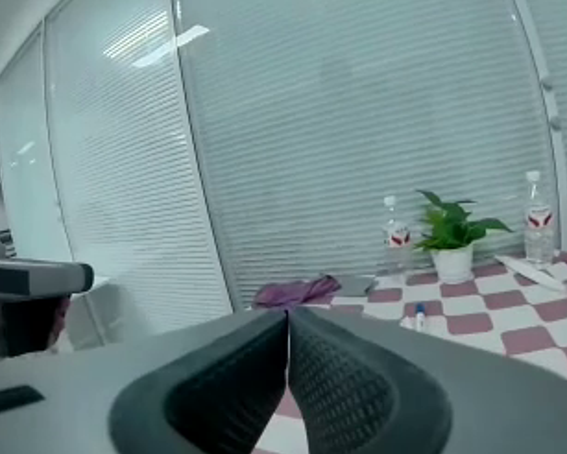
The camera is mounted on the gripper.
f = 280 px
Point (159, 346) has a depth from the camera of 7.6 cm.
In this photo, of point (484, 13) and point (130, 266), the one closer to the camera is point (484, 13).
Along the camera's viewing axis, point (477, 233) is 58.8 cm out.
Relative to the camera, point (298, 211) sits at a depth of 88.1 cm.
